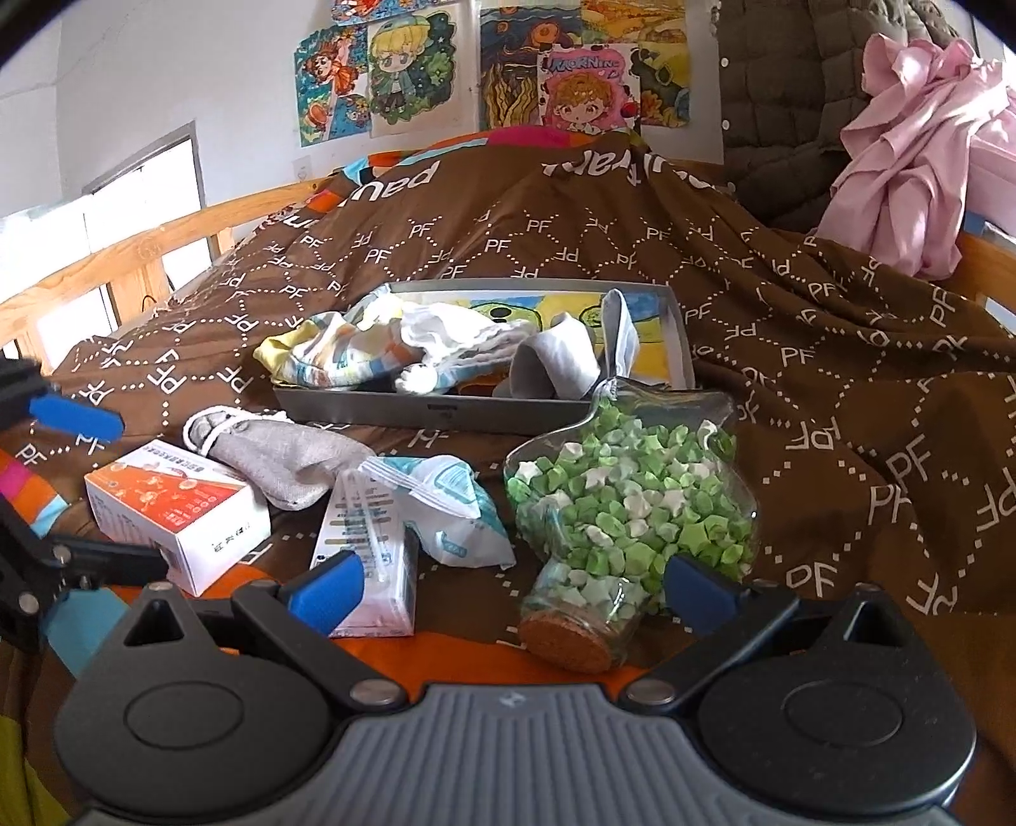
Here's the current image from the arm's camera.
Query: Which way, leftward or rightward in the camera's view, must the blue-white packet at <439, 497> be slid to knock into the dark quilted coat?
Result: Rightward.
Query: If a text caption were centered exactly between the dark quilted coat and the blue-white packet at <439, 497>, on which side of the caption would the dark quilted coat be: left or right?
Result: Right.
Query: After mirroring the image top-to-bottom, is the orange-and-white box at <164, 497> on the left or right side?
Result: Left.
